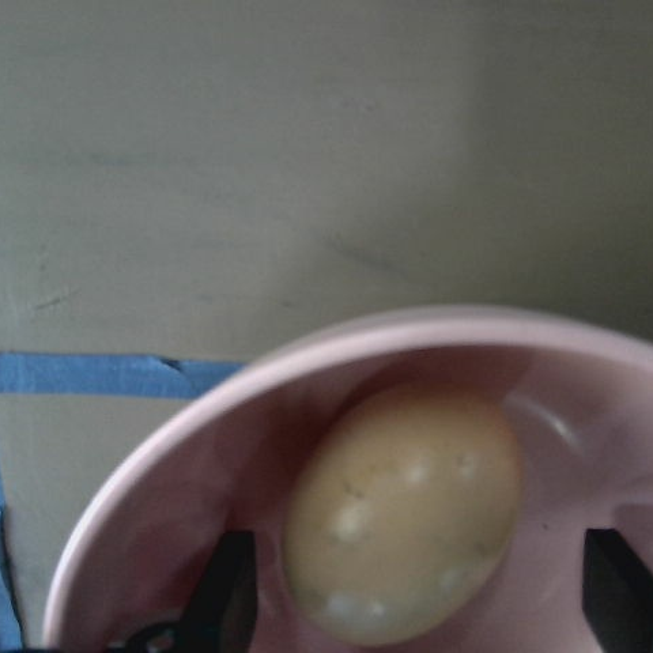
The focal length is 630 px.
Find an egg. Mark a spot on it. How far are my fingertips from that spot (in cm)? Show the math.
Where the fingertips would meet: at (417, 554), depth ≈ 16.0 cm
Egg: at (406, 502), depth ≈ 11.5 cm
Ahead = object depth - fingertip depth = 11.5 - 16.0 = -4.5 cm
Right of the fingertips ≈ -0.5 cm
Down from the fingertips ≈ -2.6 cm
Total distance = √(ahead² + right² + down²) = √((-4.5)² + (-0.5)² + (-2.6)²) = 5.2 cm
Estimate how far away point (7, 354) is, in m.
0.14
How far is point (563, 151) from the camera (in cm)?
12.6
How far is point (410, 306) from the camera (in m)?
0.14
